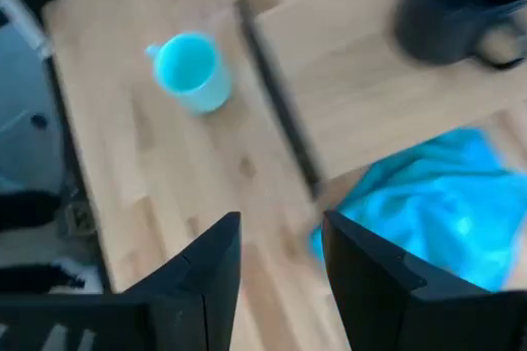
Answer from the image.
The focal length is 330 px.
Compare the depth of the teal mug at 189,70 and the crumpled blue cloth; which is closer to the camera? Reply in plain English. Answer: The crumpled blue cloth is nearer.
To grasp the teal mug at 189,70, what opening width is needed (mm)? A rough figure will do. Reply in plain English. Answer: Roughly 91 millimeters.
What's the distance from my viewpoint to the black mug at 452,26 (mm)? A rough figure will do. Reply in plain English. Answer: I'd say 253 millimeters.
